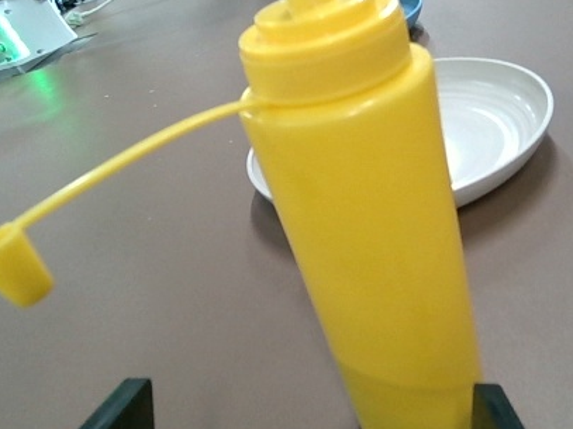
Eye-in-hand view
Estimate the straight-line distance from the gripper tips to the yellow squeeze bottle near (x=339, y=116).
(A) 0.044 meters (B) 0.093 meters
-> (B)
